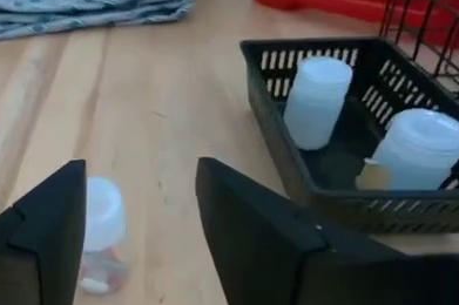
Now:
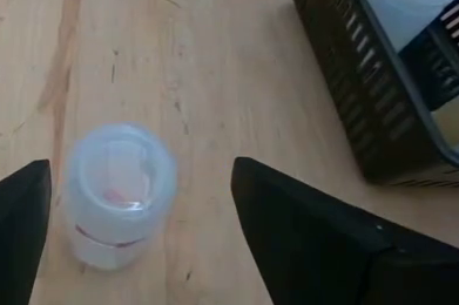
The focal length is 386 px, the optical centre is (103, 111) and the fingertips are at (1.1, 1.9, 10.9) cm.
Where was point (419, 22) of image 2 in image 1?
[330, 112]
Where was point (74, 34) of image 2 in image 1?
[88, 140]
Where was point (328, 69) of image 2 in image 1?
[274, 153]
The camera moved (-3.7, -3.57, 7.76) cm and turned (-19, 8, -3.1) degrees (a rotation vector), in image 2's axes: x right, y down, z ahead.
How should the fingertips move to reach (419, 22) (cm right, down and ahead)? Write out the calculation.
Match in image 1: (330, 112)
Lens distortion: small
Corrected for the turn = (330, 112) rotated by (19, -8, 3.1) degrees = (274, -5)
Disparity in x = 274 - 419 = -145 px
Pixels from centre = 274 - 103 = 171 px
Depth = (focal length × move right - pixels from centre × move ahead) / disparity = (386 × (-3.7) - 171 × 7.76) / (-145) = (-1428.2 - 1326.96) / (-145) = -2755.16 / (-145) = 19.0 cm
Right of the camera ≈ 15.8 cm
Down from the camera ≈ -4.4 cm
Offset = (right, down, depth) - fingertips = (15.8, -4.4, 19.0) - (1.1, 1.9, 10.9) = (14.7, -6.3, 8.1) cm
Between the fingers? no
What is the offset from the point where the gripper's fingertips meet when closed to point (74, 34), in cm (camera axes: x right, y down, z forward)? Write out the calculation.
Match in image 1: (88, 140)
Lens distortion: small
Corrected for the turn = (88, 140) rotated by (19, -8, 3.1) degrees = (34, 7)
Disparity in x = 34 - 74 = -40 px
Pixels from centre = 34 - 103 = -69 px
Depth = (focal length × move right - pixels from centre × move ahead) / disparity = (386 × (-3.7) - (-69) × 7.76) / (-40) = (-1428.2 - (-535.44)) / (-40) = -892.76 / (-40) = 22.3 cm
Right of the camera = (x - centre x) × depth / focal length = (74 - 103) × 22.3 / 386 = -1.7 cm
Down from the camera = (y - centre y) × depth / focal length = (34 - 111) × 22.3 / 386 = -4.4 cm
Offset = (right, down, depth) - fingertips = (-1.7, -4.4, 22.3) - (1.1, 1.9, 10.9) = (-2.8, -6.3, 11.4) cm
Between the fingers? no
